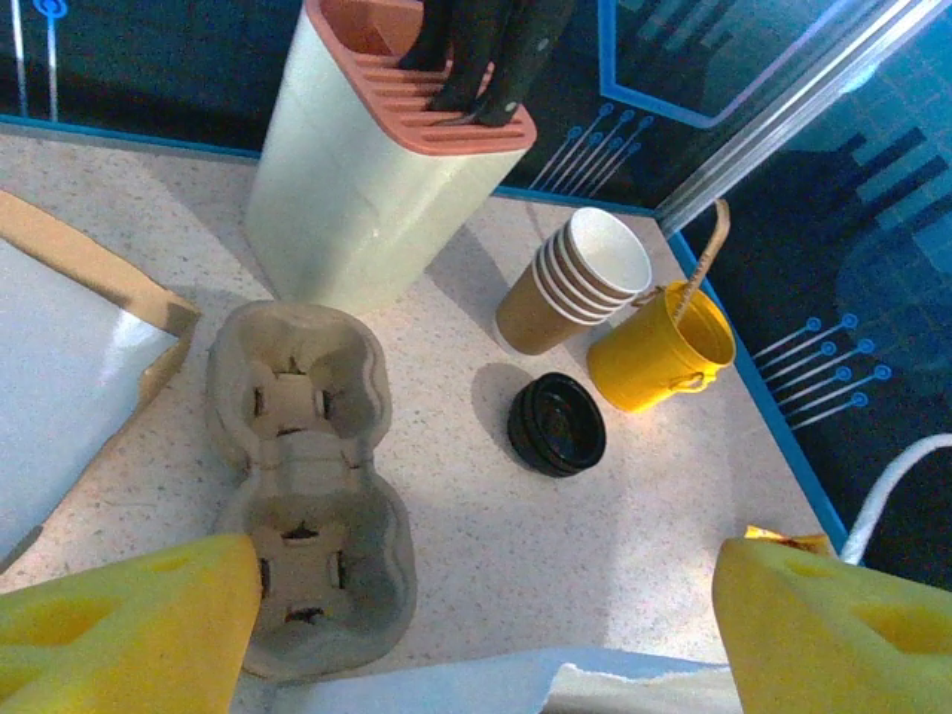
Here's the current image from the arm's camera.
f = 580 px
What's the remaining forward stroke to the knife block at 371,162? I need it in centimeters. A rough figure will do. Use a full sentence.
Moving straight along its axis, the tool tip reaches the level of the knife block at 371,162 after 28 centimeters.
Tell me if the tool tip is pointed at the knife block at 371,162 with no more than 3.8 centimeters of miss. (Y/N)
N
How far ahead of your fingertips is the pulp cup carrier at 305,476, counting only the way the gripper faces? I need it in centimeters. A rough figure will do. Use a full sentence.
The remaining forward travel before the fingers are even with the pulp cup carrier at 305,476 is 19 centimeters.
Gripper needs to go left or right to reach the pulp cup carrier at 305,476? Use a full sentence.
To center on the pulp cup carrier at 305,476, the arm must translate left.
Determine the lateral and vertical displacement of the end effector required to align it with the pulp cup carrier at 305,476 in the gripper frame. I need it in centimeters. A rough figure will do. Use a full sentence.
Aligning the claw with the pulp cup carrier at 305,476 in the gripper's frame takes 10 centimeters left and 13 centimeters down.
